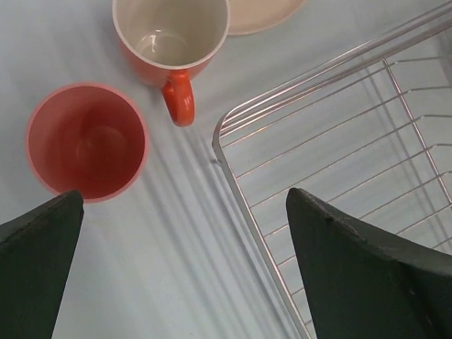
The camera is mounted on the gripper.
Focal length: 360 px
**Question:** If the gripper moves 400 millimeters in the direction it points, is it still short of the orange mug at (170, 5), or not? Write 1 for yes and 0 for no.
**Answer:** 0

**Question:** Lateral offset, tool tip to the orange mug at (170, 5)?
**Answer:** 11 millimeters left

